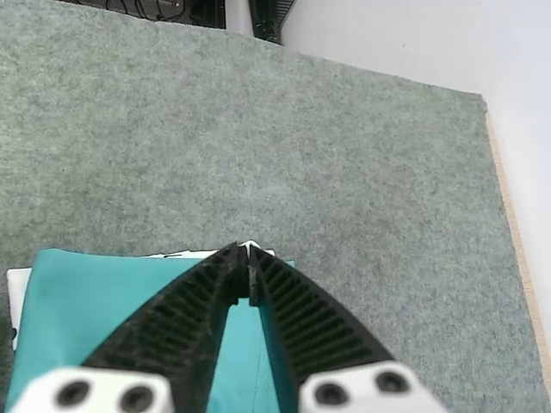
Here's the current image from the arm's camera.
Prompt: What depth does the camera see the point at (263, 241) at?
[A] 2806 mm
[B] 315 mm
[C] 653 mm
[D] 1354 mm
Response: B

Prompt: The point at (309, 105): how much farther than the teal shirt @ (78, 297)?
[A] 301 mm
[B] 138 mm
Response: B

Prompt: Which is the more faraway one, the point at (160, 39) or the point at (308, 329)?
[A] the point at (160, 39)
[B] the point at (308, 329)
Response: A

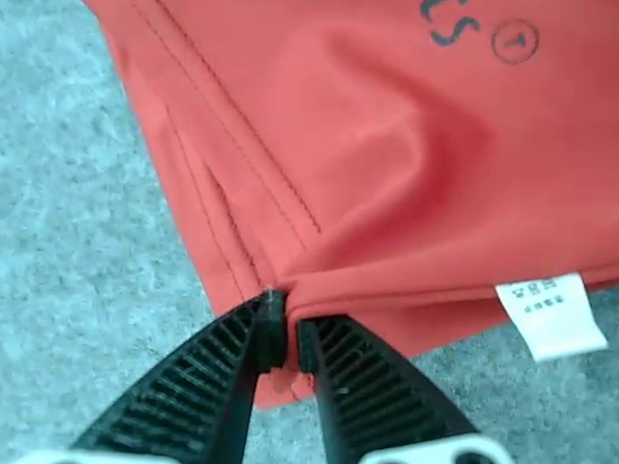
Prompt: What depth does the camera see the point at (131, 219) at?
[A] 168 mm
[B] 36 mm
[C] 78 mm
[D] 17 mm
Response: A

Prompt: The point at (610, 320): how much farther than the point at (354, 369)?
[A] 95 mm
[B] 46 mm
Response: B

